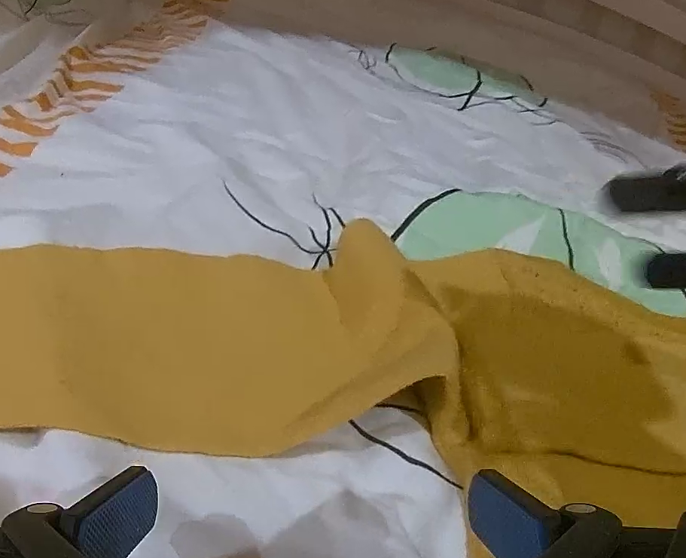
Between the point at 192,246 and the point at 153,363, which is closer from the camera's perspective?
the point at 153,363

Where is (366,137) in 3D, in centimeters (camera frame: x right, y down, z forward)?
(1.9, -11.2, 43.1)

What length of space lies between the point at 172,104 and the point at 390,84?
10.31 inches

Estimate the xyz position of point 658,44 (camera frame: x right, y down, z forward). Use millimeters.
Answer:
(600, -464, 875)

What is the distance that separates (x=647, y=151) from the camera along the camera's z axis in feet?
2.001

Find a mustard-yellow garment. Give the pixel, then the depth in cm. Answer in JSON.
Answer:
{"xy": [583, 358], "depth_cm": 25.7}

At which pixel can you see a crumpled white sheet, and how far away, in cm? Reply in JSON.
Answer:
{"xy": [283, 131], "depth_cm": 41.1}

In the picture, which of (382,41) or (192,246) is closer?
(192,246)

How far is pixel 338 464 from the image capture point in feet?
0.582

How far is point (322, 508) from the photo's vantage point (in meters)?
0.161

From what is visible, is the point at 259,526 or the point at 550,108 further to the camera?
the point at 550,108

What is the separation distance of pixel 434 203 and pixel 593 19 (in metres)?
0.803

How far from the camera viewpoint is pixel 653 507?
18.5cm

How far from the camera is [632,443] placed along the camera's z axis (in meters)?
0.212

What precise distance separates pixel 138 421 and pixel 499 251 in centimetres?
23.7

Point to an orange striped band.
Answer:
(34, 123)

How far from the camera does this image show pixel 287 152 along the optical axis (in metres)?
0.382

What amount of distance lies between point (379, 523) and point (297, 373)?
0.210 ft

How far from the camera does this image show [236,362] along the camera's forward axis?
0.653 ft

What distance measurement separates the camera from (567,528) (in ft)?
0.298
